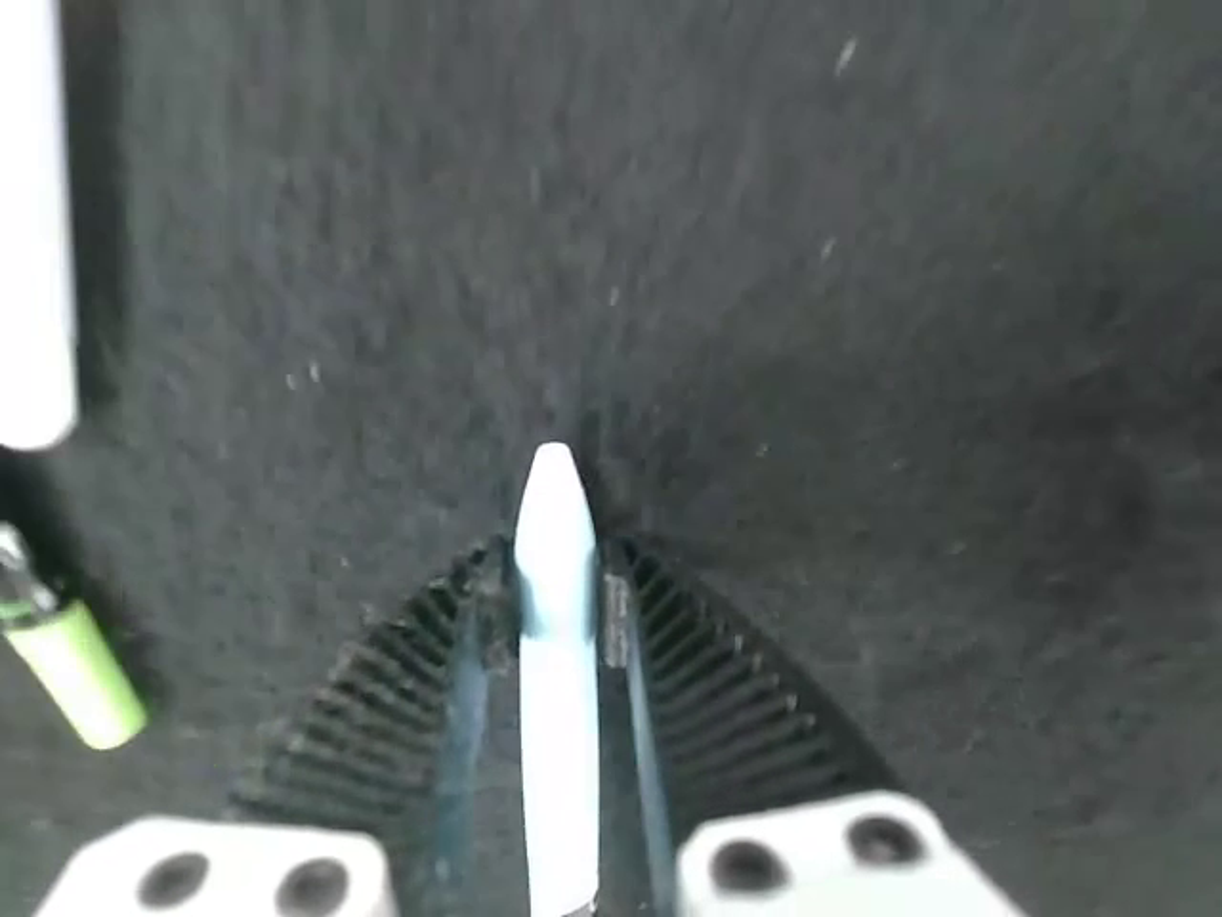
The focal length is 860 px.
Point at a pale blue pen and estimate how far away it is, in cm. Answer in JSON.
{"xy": [558, 648], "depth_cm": 12.9}
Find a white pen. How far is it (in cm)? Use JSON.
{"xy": [31, 230], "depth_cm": 10.6}
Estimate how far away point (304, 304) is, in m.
0.115
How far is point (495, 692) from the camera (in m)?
0.142
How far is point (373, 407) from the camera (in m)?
0.122
